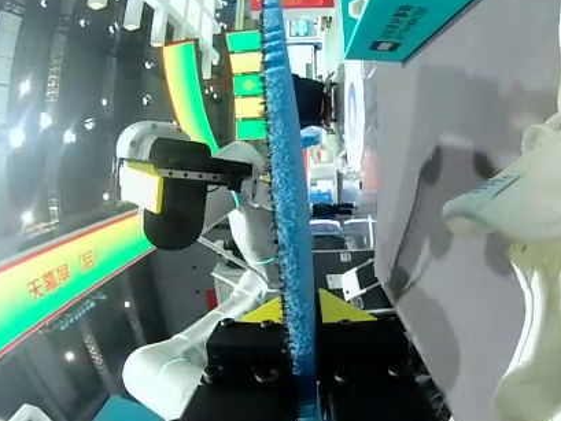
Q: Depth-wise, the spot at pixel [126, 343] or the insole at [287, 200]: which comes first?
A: the insole at [287, 200]
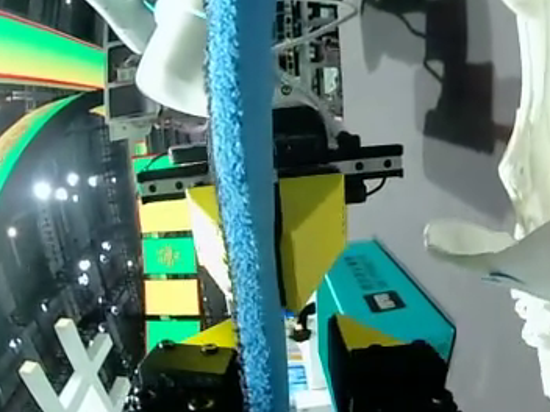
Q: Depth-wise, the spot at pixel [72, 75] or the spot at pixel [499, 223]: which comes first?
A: the spot at pixel [499, 223]
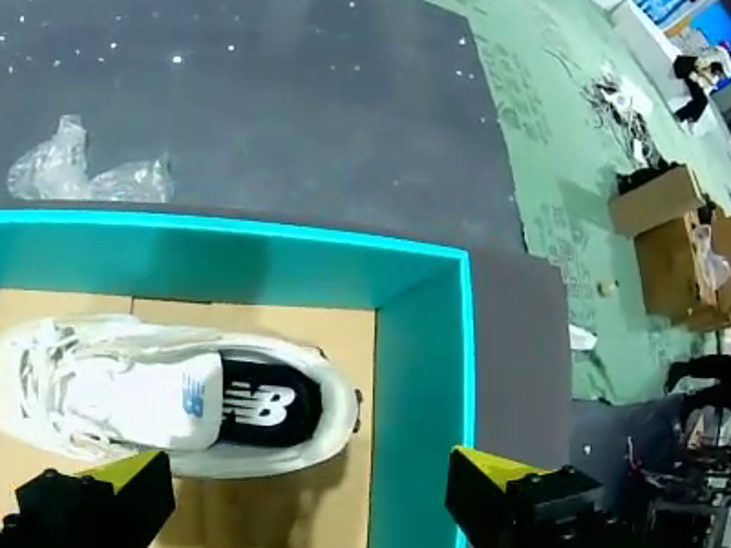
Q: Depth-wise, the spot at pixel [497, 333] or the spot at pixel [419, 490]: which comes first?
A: the spot at pixel [419, 490]
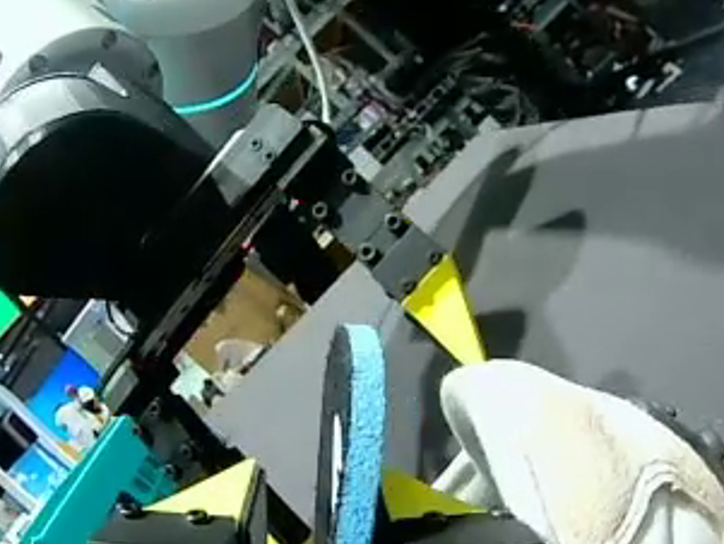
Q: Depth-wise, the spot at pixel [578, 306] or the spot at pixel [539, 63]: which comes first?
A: the spot at pixel [578, 306]
